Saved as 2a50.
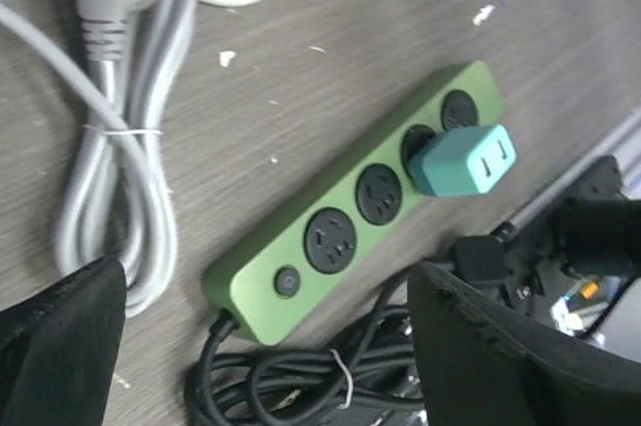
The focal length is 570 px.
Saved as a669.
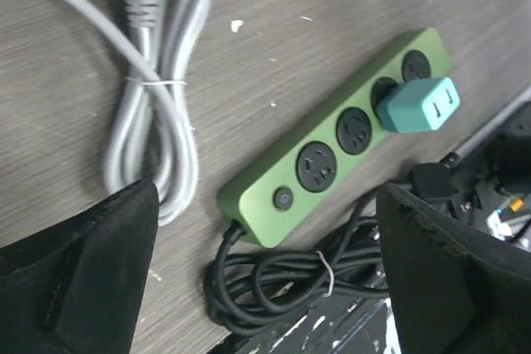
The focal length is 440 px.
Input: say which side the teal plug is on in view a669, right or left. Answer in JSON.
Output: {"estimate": "right"}
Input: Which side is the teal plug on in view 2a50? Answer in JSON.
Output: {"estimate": "right"}
